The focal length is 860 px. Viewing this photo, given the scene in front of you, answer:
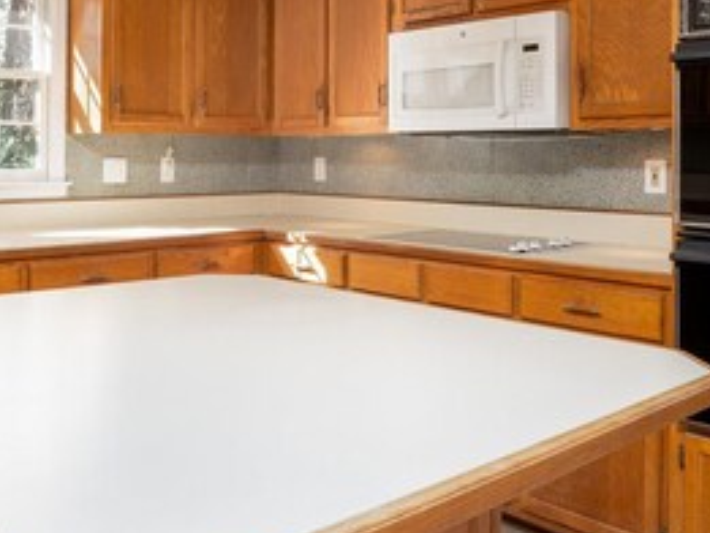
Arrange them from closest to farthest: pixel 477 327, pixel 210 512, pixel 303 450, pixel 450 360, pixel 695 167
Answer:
pixel 210 512 → pixel 303 450 → pixel 450 360 → pixel 477 327 → pixel 695 167

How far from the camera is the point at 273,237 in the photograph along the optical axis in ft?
12.1

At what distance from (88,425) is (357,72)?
2.95m

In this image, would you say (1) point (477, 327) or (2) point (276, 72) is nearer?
(1) point (477, 327)

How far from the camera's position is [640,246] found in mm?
3174

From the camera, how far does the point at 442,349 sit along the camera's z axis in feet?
4.79

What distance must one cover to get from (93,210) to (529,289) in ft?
6.63

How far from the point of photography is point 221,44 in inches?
155

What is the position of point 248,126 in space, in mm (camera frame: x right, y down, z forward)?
(-521, -683, 4083)

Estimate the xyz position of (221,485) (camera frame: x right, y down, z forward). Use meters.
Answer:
(-0.13, 0.21, 0.85)

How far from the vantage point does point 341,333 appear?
1559 mm

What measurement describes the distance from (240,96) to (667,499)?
2.46 metres

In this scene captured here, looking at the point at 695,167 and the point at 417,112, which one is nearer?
the point at 695,167

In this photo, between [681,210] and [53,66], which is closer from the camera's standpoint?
[681,210]

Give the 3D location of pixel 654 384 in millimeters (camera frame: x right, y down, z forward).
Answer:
(407, 155, 1289)

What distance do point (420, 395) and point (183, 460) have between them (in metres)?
0.38

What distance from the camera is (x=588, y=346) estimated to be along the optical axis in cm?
153

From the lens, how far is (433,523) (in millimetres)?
859

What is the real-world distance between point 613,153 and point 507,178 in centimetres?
48

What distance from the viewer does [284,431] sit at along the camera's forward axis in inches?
40.2

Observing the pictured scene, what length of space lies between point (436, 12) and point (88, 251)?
166cm

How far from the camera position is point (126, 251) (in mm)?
3248

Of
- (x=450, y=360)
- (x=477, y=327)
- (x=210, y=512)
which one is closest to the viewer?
(x=210, y=512)
